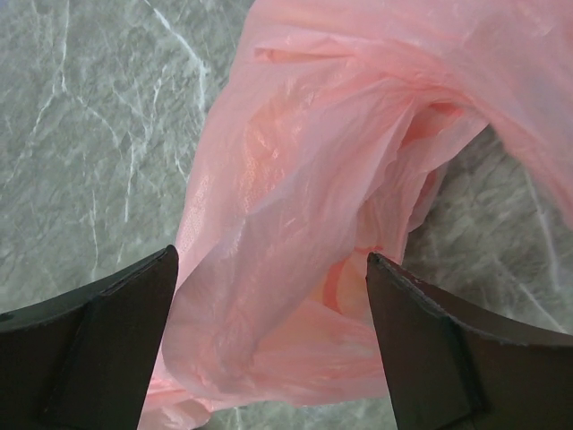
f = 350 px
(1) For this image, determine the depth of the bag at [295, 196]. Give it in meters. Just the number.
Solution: 0.138
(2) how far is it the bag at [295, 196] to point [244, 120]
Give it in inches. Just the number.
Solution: 2.3
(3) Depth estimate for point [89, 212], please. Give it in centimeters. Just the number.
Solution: 38.4
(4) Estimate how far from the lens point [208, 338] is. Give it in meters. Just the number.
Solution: 0.139
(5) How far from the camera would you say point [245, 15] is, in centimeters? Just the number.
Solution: 33.8
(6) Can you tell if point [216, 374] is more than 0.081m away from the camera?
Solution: Yes
